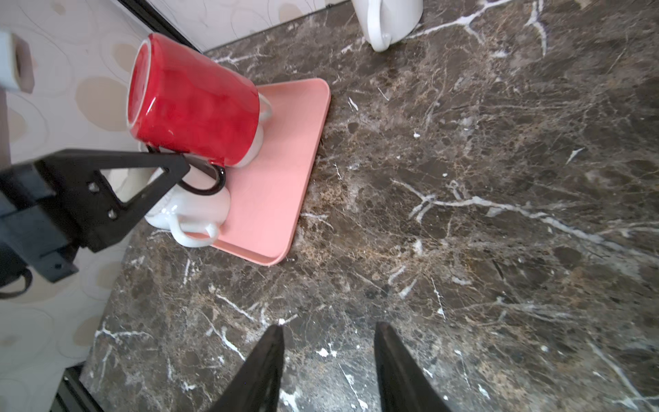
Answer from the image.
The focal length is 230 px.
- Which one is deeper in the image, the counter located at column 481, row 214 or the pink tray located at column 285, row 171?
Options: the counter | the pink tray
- the pink tray
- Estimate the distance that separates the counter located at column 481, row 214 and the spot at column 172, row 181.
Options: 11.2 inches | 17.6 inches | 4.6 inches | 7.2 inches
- 11.2 inches
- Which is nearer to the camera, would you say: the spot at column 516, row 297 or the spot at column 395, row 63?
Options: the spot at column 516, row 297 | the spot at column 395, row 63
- the spot at column 516, row 297
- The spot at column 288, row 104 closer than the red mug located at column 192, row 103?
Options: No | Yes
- No
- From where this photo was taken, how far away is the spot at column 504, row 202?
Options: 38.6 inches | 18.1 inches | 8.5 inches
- 8.5 inches
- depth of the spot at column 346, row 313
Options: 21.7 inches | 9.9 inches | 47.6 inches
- 9.9 inches
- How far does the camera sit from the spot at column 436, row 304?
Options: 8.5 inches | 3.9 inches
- 8.5 inches
